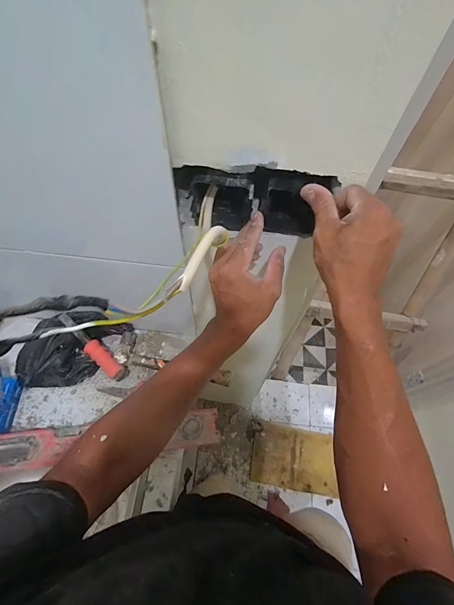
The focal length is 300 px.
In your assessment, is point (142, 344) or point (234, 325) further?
point (142, 344)

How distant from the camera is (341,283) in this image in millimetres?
294

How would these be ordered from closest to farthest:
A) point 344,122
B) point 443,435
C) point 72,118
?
1. point 344,122
2. point 72,118
3. point 443,435

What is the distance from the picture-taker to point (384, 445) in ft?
0.915

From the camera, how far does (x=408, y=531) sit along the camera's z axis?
26.1cm

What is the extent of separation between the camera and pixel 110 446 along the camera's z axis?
0.342 meters

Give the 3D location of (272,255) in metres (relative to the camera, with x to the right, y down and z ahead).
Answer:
(0.056, -0.058, 0.366)

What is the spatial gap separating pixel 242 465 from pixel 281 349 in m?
0.553

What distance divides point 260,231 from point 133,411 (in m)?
0.260

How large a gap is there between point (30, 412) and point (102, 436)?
0.371m

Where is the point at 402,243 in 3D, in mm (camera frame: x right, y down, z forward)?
(830, -277, 1421)

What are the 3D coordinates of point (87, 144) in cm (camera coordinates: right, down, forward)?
(-31.4, -35.5, 67.5)

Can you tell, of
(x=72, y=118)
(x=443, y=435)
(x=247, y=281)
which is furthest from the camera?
(x=443, y=435)

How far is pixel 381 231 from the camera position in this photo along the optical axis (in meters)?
0.282

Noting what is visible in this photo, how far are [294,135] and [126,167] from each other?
56.9 cm

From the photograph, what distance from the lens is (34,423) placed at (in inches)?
23.42

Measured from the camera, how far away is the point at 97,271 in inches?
31.15

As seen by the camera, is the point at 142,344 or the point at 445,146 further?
the point at 445,146

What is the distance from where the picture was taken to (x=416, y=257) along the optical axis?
4.442 ft

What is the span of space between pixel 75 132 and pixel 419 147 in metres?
1.459

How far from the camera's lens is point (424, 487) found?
0.271m

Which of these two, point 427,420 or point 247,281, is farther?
point 427,420

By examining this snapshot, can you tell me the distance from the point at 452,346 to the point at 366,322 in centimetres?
105.2
